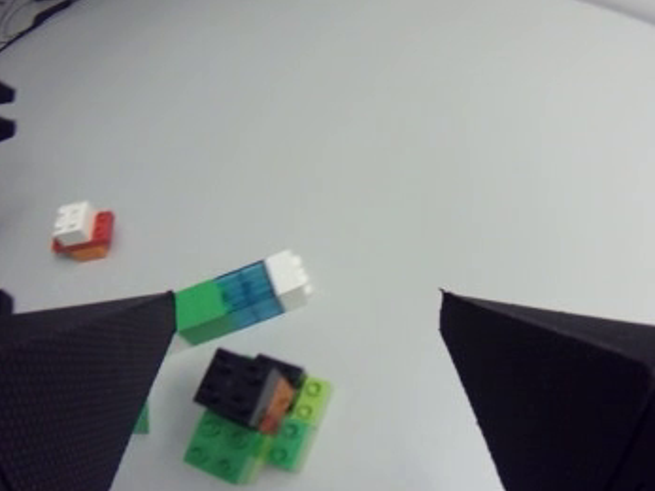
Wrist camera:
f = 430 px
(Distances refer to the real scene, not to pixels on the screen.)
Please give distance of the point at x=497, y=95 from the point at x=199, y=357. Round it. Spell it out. Thirty-nine centimetres.
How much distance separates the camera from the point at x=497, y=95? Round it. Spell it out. Forty-two centimetres.
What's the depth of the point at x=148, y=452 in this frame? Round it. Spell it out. Twenty-seven centimetres.
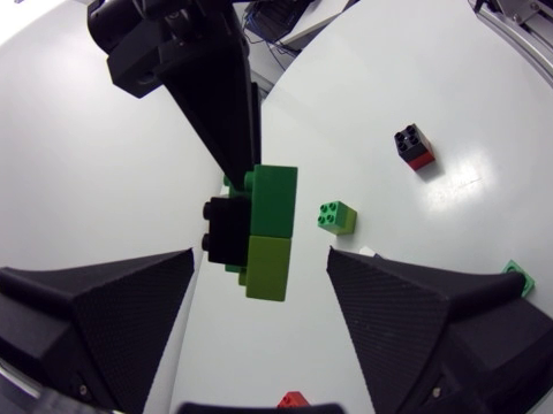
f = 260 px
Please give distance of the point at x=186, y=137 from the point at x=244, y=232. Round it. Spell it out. Ninety centimetres.
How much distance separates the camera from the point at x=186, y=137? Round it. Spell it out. Ninety-two centimetres.
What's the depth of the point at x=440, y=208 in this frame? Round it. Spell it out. Twenty-four centimetres.
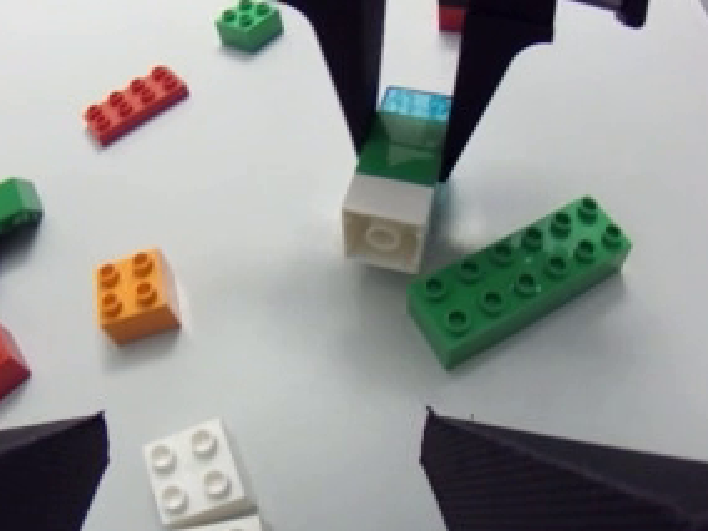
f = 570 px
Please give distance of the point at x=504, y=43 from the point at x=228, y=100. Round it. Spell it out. Nineteen centimetres.
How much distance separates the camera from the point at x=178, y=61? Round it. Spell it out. Thirty-five centimetres.
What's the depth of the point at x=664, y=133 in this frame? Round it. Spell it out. Twenty-eight centimetres.
